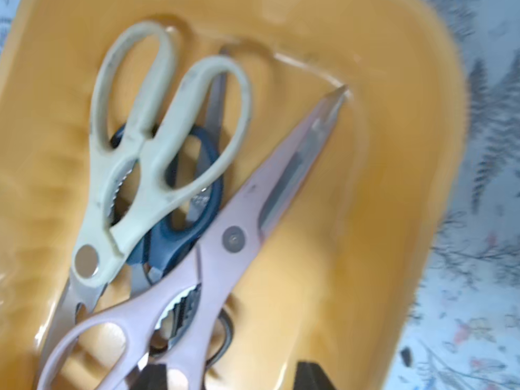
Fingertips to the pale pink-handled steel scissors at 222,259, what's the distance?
7 cm
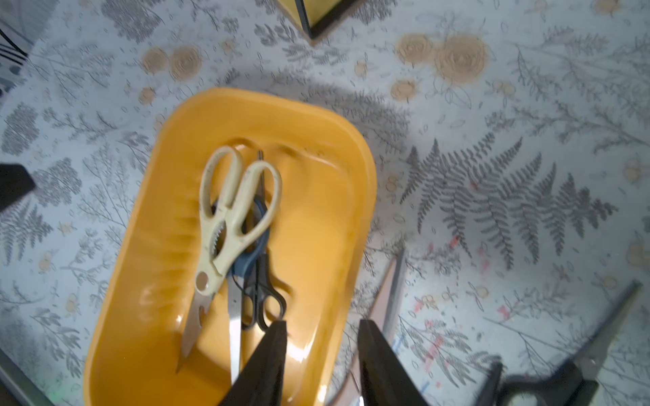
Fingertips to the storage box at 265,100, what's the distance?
14 cm
